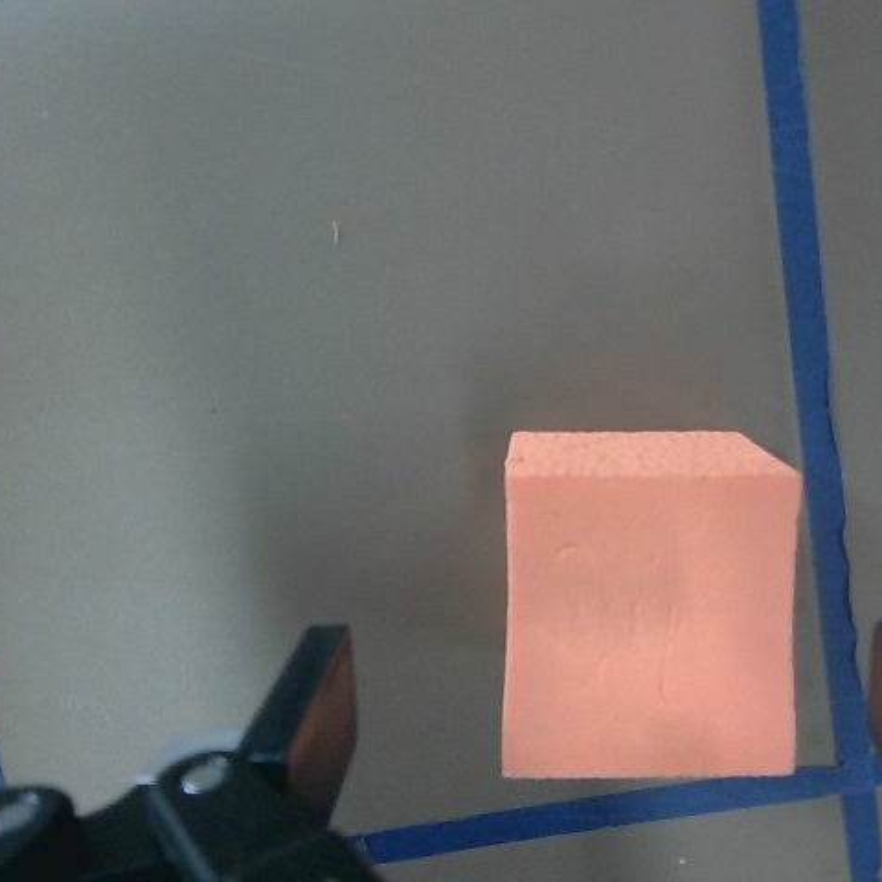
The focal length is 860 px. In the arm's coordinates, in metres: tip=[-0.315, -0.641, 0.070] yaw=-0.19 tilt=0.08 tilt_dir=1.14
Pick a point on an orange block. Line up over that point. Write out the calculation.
Orange block: at (649, 666)
Spot straight below the gripper: (605, 623)
Gap right in the image ≈ 0.009 m
Gap up in the image ≈ -0.008 m
Image right, in the arm's axes = (cos(yaw), sin(yaw)) = (cos(-0.19), sin(-0.19)) = (0.982, -0.189)
Image up, in the arm's axes = (-sin(yaw), cos(yaw)) = (0.189, 0.982)
Move = gap right · image right + gap up · image up = 0.009 · (0.982, -0.189) + (-0.008) · (0.189, 0.982) = (0.007, -0.010) m
New position = tip + move = (-0.315, -0.641) + (0.007, -0.010) = (-0.308, -0.651) m
Distance to move = √(0.007² + (-0.010)²) = 0.012 m
Lined up before moving (within 0.02 m)? 0.012 < 0.02, so yes
